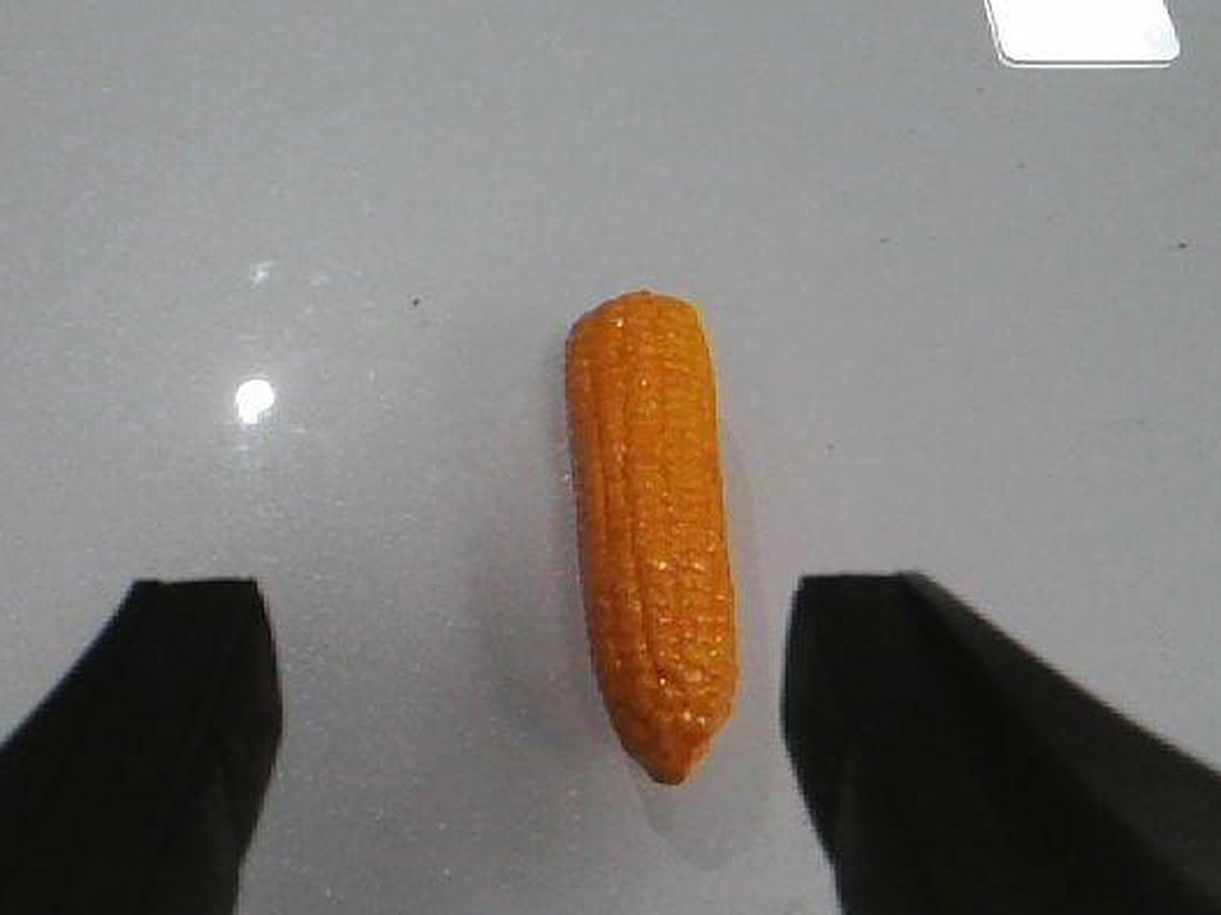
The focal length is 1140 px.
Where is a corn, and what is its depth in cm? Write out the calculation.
Pixel: (640, 383)
Opposite edges: (631, 295), (675, 782)
Size in the image = sqrt((675 - 631)^2 + (782 - 295)^2) = 489 px
Real size ≈ 13.3 cm
Depth = focal length * real size / size in the image = 1140 * 13.3 / 489 = 31.0 cm
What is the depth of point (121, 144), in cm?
42.7
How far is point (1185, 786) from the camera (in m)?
0.076
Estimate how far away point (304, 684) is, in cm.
31.9
